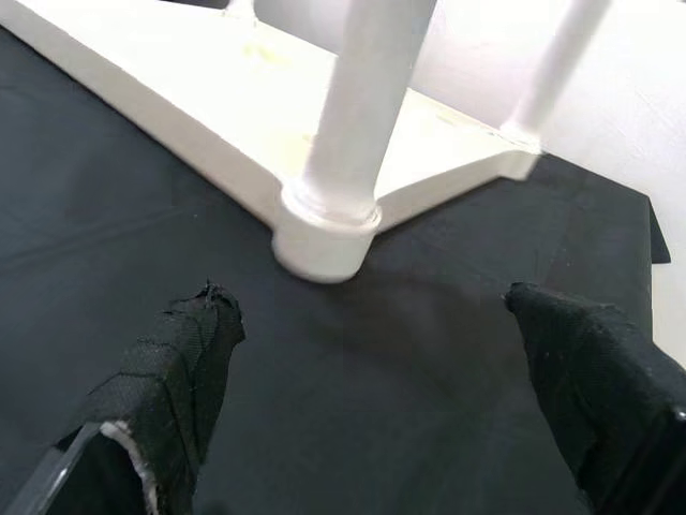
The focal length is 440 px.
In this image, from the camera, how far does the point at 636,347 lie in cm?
6.8

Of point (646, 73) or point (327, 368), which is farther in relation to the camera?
point (646, 73)

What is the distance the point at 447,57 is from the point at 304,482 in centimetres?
66.8

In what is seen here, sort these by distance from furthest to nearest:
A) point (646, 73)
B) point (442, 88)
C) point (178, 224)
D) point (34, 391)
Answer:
1. point (442, 88)
2. point (646, 73)
3. point (178, 224)
4. point (34, 391)

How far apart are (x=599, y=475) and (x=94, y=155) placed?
301 mm

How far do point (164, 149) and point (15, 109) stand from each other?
0.327ft

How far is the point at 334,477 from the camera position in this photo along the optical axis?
0.512 ft

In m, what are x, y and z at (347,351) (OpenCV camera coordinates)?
(0.001, 0.045, 0.206)

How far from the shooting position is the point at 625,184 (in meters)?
0.600

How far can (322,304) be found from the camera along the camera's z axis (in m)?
0.225

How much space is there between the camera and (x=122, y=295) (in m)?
0.193

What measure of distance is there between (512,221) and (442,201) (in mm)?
79

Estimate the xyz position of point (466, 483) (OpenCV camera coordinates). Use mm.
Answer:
(47, 89, 169)

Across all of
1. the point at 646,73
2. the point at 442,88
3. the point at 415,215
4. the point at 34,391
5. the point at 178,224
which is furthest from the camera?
the point at 442,88

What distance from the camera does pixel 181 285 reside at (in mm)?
207

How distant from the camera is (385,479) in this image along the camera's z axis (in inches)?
6.36

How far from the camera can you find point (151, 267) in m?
0.211

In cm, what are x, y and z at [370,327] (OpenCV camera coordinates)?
(1.2, 3.6, 22.2)

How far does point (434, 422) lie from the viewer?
188mm

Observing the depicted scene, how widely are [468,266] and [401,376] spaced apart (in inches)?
4.68

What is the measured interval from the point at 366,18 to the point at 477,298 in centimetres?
17.0

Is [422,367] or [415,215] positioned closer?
[422,367]

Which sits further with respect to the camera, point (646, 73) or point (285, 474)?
point (646, 73)
